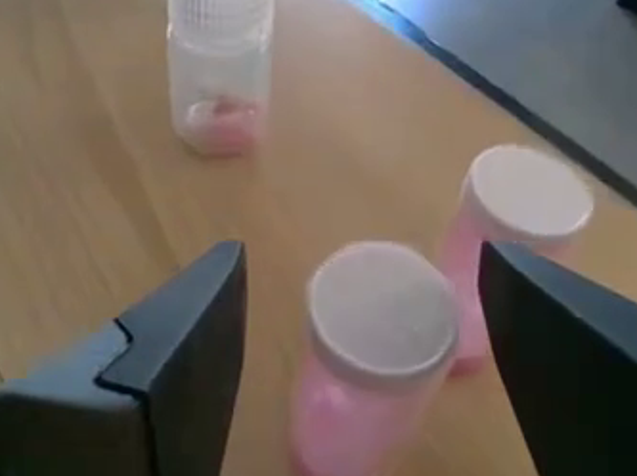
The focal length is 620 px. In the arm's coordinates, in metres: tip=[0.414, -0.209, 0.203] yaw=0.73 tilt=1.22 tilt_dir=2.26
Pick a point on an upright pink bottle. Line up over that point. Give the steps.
Upright pink bottle: pixel (375, 358)
Spot straight below the gripper: (372, 274)
Offset right in the picture ≈ 0.000 m
Offset up in the picture ≈ -0.017 m
Picture right, in the arm's axes = (cos(yaw), sin(yaw)) = (cos(0.73), sin(0.73)) = (0.745, 0.667)
Picture up, in the arm's axes = (-sin(yaw), cos(yaw)) = (-0.667, 0.745)
Move = offset right × picture right + offset up × picture up = 0.000 × (0.745, 0.667) + (-0.017) × (-0.667, 0.745) = (0.011, -0.013) m
Goal = tip + move = (0.414, -0.209) + (0.011, -0.013) = (0.425, -0.222) m
Distance to move = √(0.011² + (-0.013)²) = 0.017 m
Already lined up (within 0.02 m)? 0.017 < 0.02, so yes
